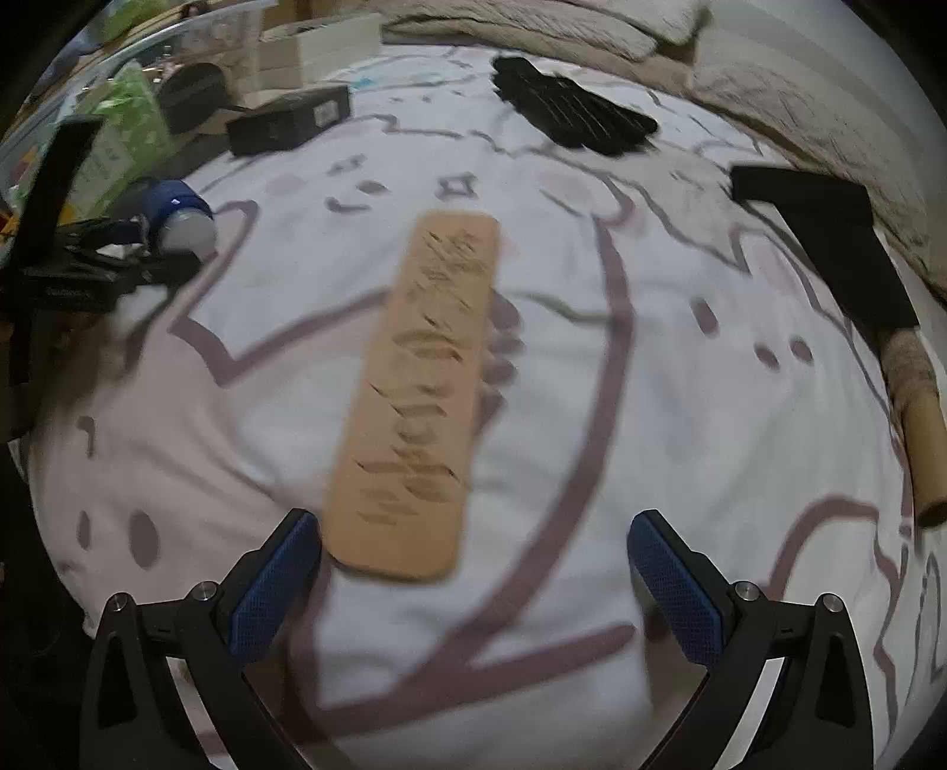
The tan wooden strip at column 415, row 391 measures 4.5 centimetres across.
